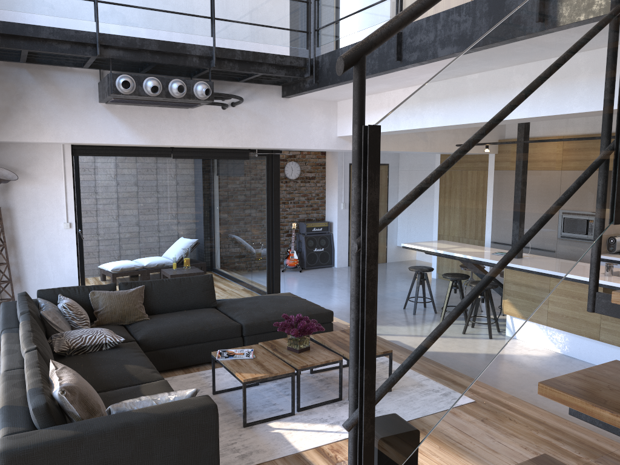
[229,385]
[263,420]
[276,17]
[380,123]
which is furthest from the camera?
[276,17]

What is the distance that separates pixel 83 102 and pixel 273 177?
101 inches

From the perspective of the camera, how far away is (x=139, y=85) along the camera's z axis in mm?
5058

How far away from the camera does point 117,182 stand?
6817 mm

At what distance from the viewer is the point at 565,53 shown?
1242mm

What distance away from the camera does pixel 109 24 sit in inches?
232

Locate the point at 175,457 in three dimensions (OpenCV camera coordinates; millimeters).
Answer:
(-675, 1086, 2692)

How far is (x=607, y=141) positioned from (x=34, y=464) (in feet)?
8.31

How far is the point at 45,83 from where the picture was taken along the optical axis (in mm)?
5304

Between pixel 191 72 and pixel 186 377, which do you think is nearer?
pixel 186 377

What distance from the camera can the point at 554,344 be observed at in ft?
19.5

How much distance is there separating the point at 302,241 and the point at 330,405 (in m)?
6.80

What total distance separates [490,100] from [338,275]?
9.10 m

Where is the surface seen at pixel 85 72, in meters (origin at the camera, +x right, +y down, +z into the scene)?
(-2.28, -1.71, 5.47)

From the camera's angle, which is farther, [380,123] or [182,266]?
[182,266]

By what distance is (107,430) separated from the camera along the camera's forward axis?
8.24 ft

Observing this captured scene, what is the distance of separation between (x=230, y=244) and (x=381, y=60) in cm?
339

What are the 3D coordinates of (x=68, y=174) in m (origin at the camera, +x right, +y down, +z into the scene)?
(-2.63, -0.73, 5.86)

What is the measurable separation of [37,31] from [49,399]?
3396mm

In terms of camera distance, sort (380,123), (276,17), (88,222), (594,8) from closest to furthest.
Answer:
(380,123)
(594,8)
(276,17)
(88,222)

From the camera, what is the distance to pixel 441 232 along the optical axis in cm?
112

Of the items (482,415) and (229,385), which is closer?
(482,415)

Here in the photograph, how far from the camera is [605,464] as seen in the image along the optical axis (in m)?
3.29
